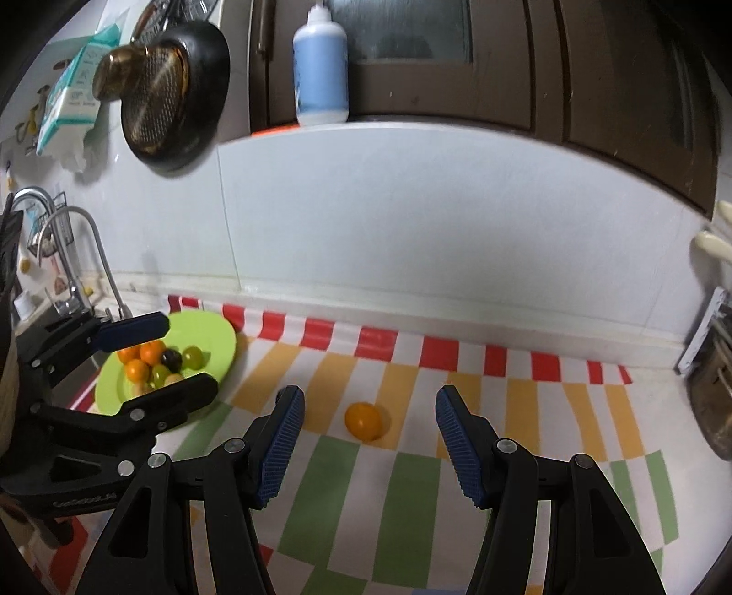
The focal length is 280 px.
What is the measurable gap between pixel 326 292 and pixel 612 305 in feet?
1.21

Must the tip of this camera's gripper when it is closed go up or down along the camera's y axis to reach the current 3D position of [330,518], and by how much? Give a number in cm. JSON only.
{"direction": "down", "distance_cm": 11.4}

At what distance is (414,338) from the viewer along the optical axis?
322 millimetres

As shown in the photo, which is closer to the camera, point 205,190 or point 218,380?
point 218,380

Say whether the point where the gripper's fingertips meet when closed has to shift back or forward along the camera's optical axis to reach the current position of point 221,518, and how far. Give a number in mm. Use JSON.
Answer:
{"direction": "back", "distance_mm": 84}

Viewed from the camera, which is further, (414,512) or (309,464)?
(309,464)

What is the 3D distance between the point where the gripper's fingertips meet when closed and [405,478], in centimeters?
12.0

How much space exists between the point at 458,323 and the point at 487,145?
19.3 cm

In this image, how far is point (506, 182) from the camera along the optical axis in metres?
0.23

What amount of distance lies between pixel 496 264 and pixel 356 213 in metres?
0.16

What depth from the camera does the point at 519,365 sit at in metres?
0.29

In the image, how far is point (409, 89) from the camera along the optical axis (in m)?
0.25

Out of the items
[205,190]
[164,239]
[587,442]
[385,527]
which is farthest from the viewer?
[164,239]

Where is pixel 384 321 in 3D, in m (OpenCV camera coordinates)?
(0.017, 0.008, 0.327)

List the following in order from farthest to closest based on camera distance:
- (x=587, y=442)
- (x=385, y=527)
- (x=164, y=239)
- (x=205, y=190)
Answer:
1. (x=164, y=239)
2. (x=205, y=190)
3. (x=587, y=442)
4. (x=385, y=527)

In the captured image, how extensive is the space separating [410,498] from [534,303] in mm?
246

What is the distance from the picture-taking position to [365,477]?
7.86 inches

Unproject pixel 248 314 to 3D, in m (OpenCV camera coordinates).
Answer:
(-0.166, -0.001, 0.361)

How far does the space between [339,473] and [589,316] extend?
33.3 centimetres

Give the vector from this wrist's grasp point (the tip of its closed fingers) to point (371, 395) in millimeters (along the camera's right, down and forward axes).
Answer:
(1, 43, 144)

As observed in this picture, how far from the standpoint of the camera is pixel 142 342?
14.2cm

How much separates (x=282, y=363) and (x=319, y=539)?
19.9 centimetres

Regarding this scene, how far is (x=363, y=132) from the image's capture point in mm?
231

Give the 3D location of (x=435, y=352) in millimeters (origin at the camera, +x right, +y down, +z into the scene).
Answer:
(74, 42, 312)

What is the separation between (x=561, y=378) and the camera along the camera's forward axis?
0.27 m

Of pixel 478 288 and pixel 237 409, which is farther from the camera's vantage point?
pixel 478 288

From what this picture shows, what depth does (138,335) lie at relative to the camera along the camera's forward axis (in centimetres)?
13.7
